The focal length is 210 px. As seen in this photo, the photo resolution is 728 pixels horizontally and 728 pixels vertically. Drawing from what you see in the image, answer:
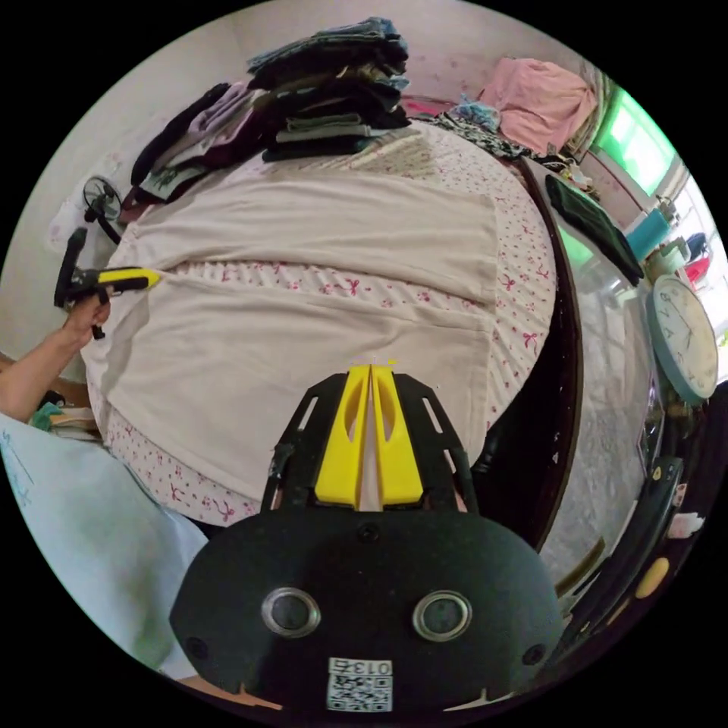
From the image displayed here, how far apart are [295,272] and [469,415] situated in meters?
0.242

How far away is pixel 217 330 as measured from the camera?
0.691 ft

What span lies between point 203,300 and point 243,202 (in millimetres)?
220

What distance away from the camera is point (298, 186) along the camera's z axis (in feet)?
0.898

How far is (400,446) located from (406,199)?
0.334m

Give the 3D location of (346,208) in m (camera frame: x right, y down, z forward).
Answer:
(-0.027, -0.227, 0.250)

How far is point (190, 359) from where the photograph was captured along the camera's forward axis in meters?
0.205

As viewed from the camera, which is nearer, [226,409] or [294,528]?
[294,528]

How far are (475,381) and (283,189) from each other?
0.415 m

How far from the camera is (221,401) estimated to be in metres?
0.192

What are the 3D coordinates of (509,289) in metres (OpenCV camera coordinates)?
(0.176, -0.098, 0.212)

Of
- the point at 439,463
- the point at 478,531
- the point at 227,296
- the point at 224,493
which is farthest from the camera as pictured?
the point at 227,296

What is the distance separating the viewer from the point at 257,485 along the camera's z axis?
6.84 inches

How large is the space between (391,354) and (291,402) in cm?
10.3

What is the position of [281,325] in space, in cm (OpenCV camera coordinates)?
(-8.7, -4.6, 20.7)

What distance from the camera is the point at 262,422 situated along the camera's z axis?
0.186 m

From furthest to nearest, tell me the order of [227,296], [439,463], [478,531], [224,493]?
[227,296] → [224,493] → [439,463] → [478,531]

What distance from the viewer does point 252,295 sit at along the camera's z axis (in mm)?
219

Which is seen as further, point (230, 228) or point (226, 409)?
point (230, 228)

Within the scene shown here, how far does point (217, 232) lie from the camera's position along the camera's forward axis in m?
0.255

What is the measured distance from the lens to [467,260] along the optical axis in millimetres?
222

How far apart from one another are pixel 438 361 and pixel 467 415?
58mm

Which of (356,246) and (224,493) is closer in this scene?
(224,493)
